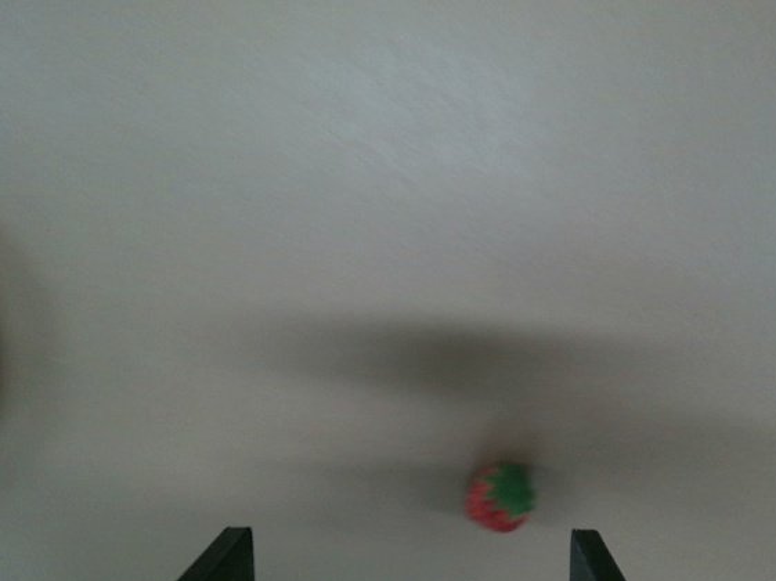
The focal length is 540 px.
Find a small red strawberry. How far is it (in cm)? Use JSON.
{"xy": [500, 505], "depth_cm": 26.1}
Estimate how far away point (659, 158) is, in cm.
25.1
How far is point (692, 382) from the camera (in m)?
0.273
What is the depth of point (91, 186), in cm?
25.2
